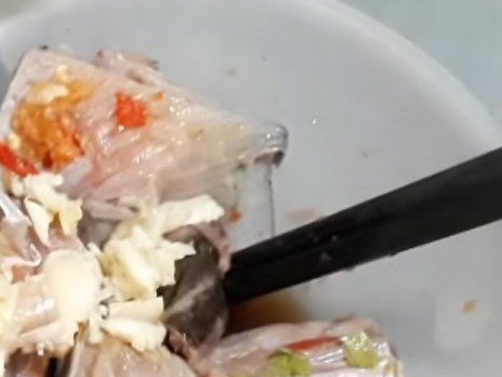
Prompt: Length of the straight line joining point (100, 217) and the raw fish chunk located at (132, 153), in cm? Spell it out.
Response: two centimetres

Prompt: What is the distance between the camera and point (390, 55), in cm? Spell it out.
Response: forty-three centimetres

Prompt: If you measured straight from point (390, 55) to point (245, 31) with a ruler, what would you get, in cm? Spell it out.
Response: four centimetres

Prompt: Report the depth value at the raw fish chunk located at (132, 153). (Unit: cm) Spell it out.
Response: forty-five centimetres

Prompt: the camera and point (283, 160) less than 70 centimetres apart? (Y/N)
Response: Y

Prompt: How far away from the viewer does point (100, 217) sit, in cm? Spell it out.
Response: forty-five centimetres

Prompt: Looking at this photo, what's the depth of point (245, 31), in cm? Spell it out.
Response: forty-five centimetres

